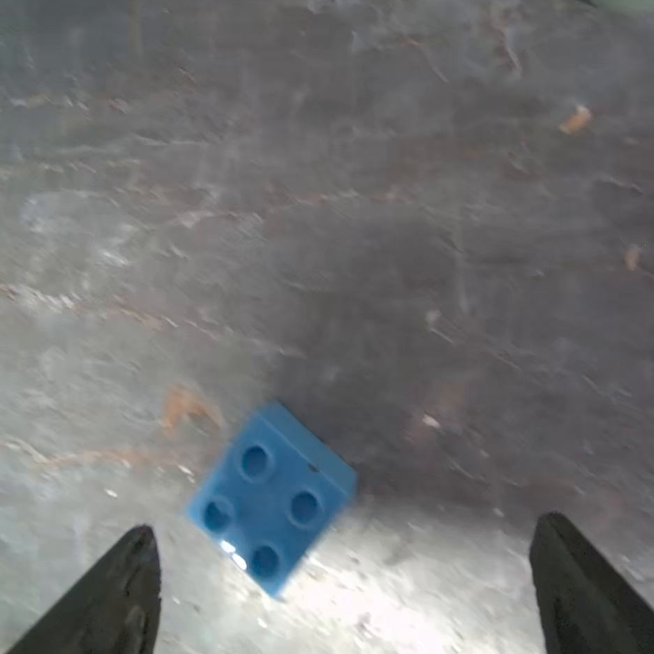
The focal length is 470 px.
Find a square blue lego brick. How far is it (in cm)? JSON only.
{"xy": [272, 500], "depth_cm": 12.1}
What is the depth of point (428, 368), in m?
0.137
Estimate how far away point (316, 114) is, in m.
0.145
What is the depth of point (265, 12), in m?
0.149
